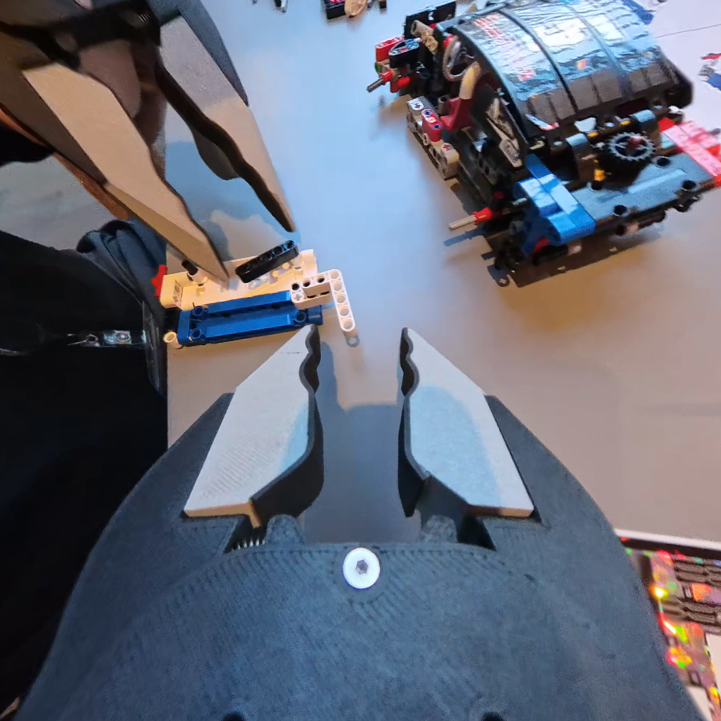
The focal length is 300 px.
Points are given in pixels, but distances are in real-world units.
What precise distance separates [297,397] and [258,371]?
21 millimetres

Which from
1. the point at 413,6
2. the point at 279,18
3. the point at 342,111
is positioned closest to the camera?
the point at 342,111

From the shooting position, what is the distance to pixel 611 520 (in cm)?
13.2

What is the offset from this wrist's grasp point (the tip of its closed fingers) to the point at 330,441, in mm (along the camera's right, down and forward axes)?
(-15, 57, 6)

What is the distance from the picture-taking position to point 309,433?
79mm

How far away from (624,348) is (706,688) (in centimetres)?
13.5

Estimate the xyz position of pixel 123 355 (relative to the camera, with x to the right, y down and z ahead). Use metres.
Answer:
(-0.164, -0.003, 0.209)

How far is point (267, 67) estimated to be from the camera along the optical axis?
294 millimetres

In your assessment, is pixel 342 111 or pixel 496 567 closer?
pixel 496 567

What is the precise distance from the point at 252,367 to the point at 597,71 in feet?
0.743

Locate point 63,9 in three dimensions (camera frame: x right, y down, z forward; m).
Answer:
(-0.117, -0.138, 0.119)

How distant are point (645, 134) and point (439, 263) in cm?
10.5

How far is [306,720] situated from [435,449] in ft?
0.169

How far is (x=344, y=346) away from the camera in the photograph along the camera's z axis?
0.583 feet

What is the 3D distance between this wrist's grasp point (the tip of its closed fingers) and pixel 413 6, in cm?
37.4

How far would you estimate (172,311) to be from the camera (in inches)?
7.77

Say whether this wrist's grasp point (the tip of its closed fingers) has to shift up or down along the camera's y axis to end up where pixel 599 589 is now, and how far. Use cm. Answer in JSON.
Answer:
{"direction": "down", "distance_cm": 5.3}

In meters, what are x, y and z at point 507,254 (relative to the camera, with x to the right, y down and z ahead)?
(0.077, -0.056, 0.159)

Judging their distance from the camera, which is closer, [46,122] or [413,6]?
[46,122]

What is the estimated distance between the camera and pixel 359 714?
1.44 inches

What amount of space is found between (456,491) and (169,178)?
316mm

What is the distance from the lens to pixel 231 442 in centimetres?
7.7

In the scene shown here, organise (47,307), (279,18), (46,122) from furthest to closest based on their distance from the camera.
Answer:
(279,18), (47,307), (46,122)

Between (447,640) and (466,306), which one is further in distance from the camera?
(466,306)

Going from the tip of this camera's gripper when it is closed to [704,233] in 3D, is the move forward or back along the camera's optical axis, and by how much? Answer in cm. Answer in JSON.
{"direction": "forward", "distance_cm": 2.3}

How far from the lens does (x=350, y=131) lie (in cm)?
24.6

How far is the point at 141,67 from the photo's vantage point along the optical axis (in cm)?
15.9
